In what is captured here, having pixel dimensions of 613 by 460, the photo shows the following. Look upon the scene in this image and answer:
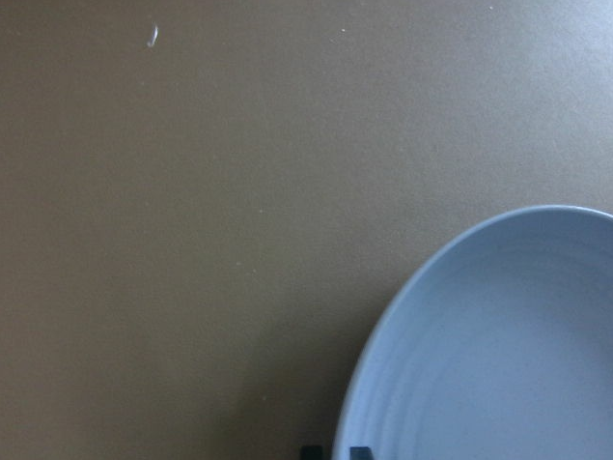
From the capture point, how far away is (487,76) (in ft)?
0.751

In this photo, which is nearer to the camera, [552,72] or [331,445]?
[331,445]

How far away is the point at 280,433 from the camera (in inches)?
6.48

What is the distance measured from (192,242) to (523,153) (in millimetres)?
169

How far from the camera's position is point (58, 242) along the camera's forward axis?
15.3 cm

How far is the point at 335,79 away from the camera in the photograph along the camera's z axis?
20.0 centimetres

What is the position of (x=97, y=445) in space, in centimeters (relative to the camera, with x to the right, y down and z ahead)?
(-6.8, 7.0, 14.6)

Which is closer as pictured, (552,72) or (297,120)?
(297,120)

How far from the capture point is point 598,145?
0.806 ft

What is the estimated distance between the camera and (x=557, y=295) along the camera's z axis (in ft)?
0.651

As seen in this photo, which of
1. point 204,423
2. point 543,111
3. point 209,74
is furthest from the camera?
point 543,111

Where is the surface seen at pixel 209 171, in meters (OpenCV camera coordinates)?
(-0.037, -0.023, 0.175)

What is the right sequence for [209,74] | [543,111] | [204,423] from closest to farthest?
[204,423]
[209,74]
[543,111]

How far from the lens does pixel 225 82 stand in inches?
7.22

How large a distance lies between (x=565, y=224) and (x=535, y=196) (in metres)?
0.038

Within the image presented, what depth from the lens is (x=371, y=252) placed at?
7.47 inches

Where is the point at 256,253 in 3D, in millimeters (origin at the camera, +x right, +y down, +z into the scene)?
(-19, 9, 174)

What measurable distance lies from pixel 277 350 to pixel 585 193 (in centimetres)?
18.3

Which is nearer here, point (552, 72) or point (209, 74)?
point (209, 74)

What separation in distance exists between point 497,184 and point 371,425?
0.128 meters

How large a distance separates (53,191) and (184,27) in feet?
0.273

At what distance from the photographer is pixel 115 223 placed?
16.0 centimetres

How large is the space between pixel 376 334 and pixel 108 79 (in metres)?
0.140
